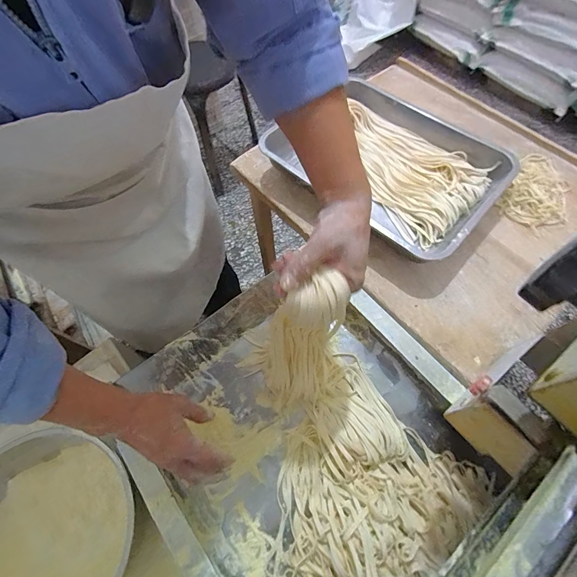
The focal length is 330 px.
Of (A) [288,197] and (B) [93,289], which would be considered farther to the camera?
(A) [288,197]

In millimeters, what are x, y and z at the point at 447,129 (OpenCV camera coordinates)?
(307, -308, 635)

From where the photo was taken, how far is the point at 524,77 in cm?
157.7

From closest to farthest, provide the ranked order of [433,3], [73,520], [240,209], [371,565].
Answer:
[371,565]
[73,520]
[240,209]
[433,3]

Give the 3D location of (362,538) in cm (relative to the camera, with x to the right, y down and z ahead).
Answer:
(9.2, 30.9, 40.6)

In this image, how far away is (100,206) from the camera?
0.515 metres

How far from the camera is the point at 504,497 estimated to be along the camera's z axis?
0.983 ft

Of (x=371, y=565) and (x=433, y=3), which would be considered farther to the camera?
(x=433, y=3)

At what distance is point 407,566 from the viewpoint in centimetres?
39.4

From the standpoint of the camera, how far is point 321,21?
11.56 inches

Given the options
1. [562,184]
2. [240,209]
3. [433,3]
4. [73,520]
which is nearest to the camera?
[73,520]

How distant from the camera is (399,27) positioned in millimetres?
1769

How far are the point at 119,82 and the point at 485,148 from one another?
0.621 metres

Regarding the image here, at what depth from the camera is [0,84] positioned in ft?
0.563

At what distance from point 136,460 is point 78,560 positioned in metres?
0.176

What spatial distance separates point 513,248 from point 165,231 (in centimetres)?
61.9

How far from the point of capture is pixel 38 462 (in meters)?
0.504

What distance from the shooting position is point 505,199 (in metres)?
0.617

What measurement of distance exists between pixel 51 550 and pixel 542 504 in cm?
60.7

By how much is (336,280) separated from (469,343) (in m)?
0.306

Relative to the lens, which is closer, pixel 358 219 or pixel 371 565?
pixel 358 219

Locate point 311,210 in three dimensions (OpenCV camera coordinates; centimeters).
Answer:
(4.2, -14.2, 60.2)

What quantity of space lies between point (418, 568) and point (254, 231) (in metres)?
1.181
